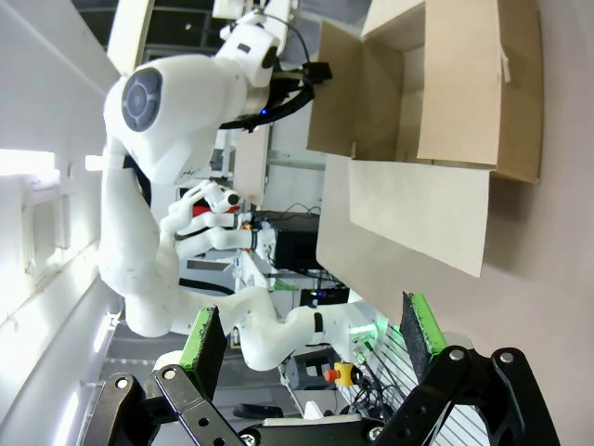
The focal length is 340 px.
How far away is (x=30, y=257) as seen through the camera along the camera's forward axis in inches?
89.05

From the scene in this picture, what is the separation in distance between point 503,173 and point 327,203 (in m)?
0.694

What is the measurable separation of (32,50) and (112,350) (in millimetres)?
4150

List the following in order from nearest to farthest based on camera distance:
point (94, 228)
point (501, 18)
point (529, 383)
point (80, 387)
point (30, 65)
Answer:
point (529, 383) < point (501, 18) < point (30, 65) < point (80, 387) < point (94, 228)

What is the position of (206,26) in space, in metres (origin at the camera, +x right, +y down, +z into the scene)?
(-1.712, -3.863, 5.395)

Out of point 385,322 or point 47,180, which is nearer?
point 385,322

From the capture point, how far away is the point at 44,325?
2.393 metres

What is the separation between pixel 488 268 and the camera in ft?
1.422

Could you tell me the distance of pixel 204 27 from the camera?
17.751ft

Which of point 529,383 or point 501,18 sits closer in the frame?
point 529,383

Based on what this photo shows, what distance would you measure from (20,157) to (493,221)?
3.057 m

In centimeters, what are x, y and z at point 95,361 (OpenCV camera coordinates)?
(-277.8, 178.1, 382.6)

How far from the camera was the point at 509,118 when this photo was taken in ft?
0.998

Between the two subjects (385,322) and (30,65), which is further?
(30,65)

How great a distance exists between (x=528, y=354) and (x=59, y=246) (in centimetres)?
382.6

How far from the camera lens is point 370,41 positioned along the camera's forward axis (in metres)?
0.581

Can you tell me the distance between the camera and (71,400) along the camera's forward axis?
2.853 meters

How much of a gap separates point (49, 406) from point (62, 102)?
3039mm

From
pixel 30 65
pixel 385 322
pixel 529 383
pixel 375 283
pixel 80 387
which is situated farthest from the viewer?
pixel 80 387

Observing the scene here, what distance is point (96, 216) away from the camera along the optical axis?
434.5cm

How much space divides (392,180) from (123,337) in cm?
544.5

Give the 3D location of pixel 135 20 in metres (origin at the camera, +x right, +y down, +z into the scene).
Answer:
(-2.751, -3.572, 4.472)

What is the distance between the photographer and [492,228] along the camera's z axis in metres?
0.429
